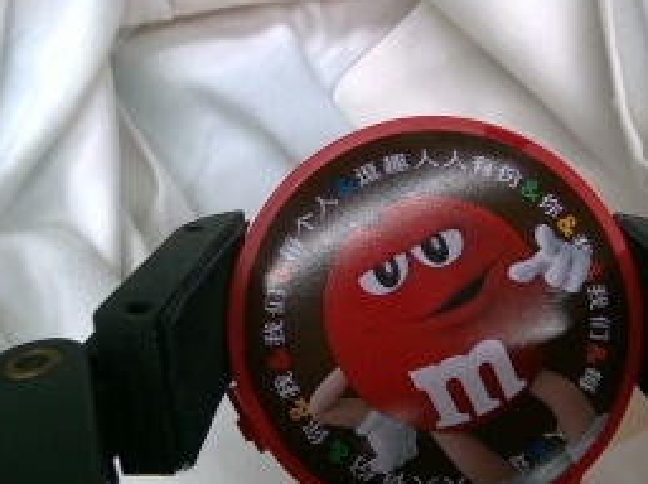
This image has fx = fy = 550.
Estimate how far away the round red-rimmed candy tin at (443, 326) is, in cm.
8.3
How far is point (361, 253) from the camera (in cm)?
8.2
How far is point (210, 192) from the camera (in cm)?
21.7
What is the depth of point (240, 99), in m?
0.214
